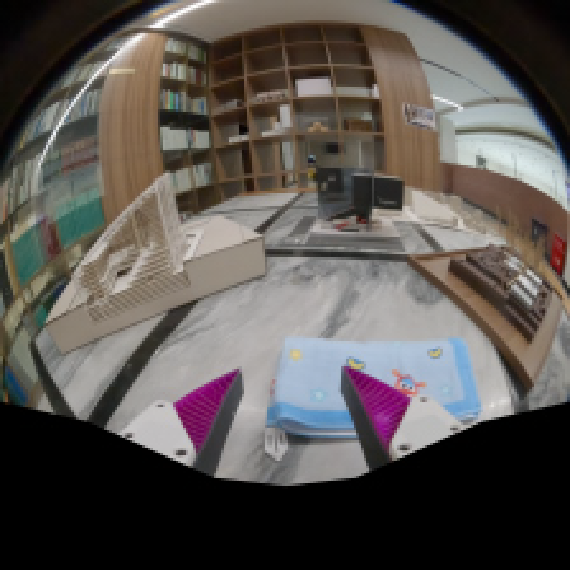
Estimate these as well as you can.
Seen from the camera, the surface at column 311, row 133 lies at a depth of 219.3 centimeters.
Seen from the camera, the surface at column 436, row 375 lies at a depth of 20.2 centimeters.
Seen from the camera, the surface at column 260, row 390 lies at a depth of 24.1 centimeters.
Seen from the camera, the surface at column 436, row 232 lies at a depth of 67.2 centimeters.
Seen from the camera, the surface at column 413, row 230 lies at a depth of 69.3 centimeters.
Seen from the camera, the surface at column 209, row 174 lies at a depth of 248.6 centimeters.
